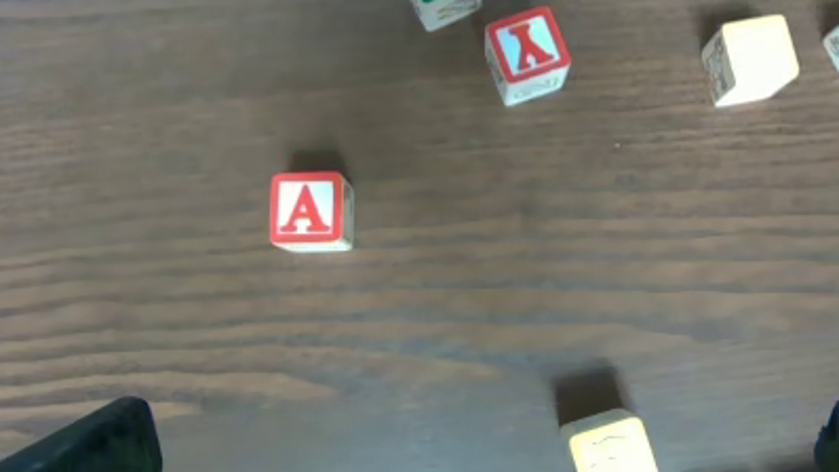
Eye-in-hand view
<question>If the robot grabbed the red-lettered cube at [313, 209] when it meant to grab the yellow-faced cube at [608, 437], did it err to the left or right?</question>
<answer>Left</answer>
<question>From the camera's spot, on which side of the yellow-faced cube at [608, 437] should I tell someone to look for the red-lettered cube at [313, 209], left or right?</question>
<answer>Left</answer>
